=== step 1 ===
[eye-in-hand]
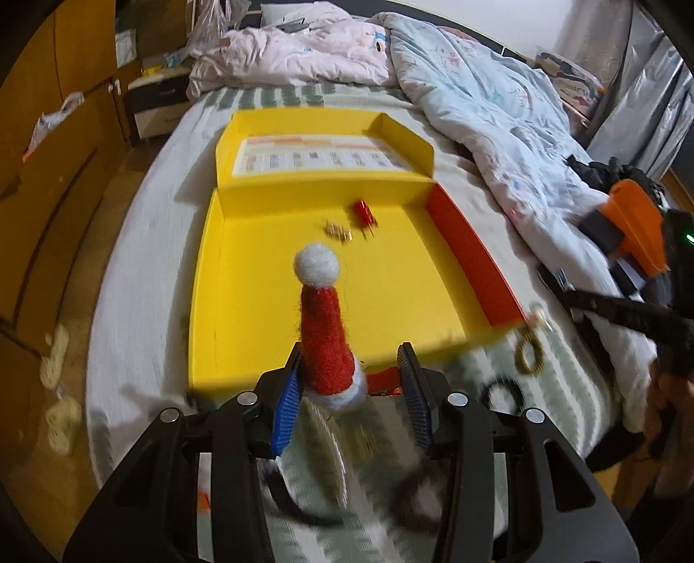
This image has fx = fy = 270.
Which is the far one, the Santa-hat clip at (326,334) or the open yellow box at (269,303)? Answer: The open yellow box
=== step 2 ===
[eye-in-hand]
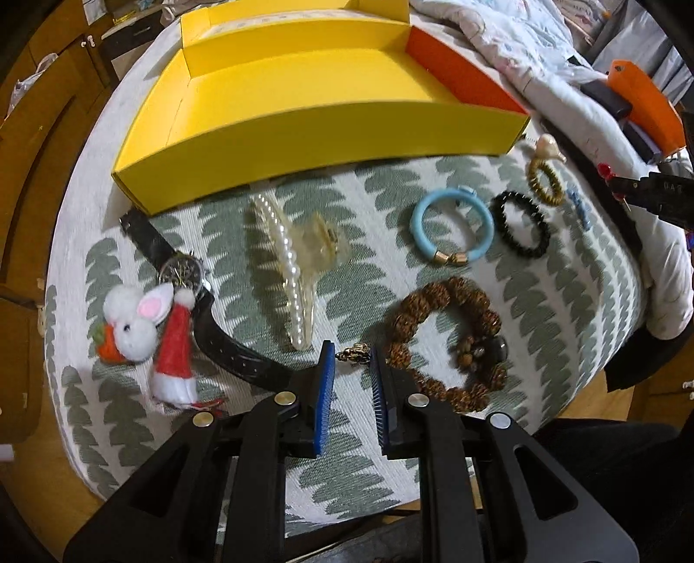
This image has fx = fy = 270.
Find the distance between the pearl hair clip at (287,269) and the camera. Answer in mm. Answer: 150 millimeters
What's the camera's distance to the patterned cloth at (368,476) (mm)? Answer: 134 millimeters
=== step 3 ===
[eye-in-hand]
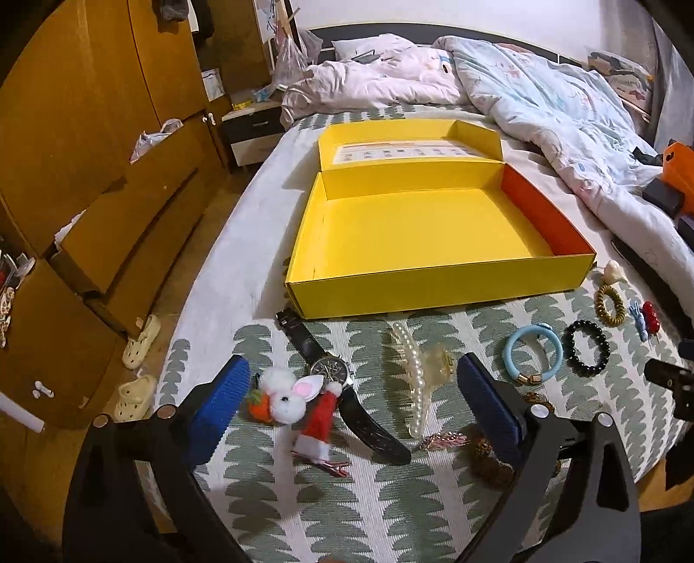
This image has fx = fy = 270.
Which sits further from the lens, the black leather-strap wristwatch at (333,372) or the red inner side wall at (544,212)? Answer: The red inner side wall
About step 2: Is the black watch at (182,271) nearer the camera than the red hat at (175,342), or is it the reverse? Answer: The red hat
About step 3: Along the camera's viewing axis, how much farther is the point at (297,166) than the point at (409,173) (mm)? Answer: 127 millimeters
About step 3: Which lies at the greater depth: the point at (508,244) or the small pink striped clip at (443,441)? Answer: The point at (508,244)
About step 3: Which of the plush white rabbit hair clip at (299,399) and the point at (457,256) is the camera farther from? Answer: The point at (457,256)
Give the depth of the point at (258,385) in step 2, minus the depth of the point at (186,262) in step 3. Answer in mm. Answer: -931 millimeters
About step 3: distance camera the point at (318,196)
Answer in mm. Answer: 382 millimeters
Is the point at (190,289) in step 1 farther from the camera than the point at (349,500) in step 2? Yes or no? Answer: Yes
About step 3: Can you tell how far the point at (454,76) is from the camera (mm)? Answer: 805 millimeters
